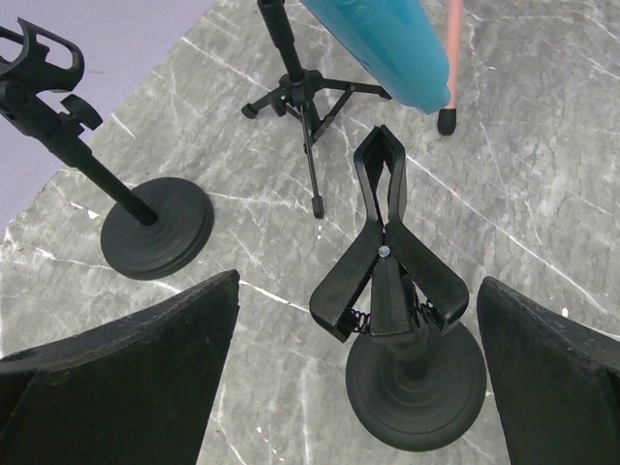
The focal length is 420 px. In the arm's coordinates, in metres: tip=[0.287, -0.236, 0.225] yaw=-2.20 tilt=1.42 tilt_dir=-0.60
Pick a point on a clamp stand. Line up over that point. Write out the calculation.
Clamp stand: pixel (416, 367)
Going straight down, the gripper lands at: (356, 284)
Offset right in the image ≈ 0.010 m
Offset up in the image ≈ 0.011 m (measured in the arm's xy plane; from this camera angle, the point appears below the landing spot)
Image right, in the arm's axes = (cos(yaw), sin(yaw)) = (cos(-2.20), sin(-2.20)) = (-0.589, -0.808)
Image up, in the arm's axes = (-sin(yaw), cos(yaw)) = (0.808, -0.589)
Move = offset right × image right + offset up × image up = 0.010 × (-0.589, -0.808) + 0.011 × (0.808, -0.589) = (0.003, -0.015) m
Target = tip + move = (0.287, -0.236) + (0.003, -0.015) = (0.290, -0.251) m
Length of the move = √(0.003² + (-0.015)²) = 0.015 m
Lined up to begin with (within 0.02 m)? 0.015 < 0.02, so yes
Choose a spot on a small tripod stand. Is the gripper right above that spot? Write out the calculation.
Small tripod stand: pixel (291, 97)
Going straight down, the gripper lands at: (356, 284)
Offset right in the image ≈ -0.095 m
Offset up in the image ≈ 0.249 m
Image right, in the arm's axes = (cos(yaw), sin(yaw)) = (cos(-2.20), sin(-2.20)) = (-0.589, -0.808)
Image up, in the arm's axes = (-sin(yaw), cos(yaw)) = (0.808, -0.589)
Move = offset right × image right + offset up × image up = -0.095 × (-0.589, -0.808) + 0.249 × (0.808, -0.589) = (0.257, -0.070) m
Target = tip + move = (0.287, -0.236) + (0.257, -0.070) = (0.544, -0.306) m
Length of the move = √(0.257² + (-0.070)²) = 0.266 m
Lined up (within 0.02 m)? 0.266 ≥ 0.02, so no
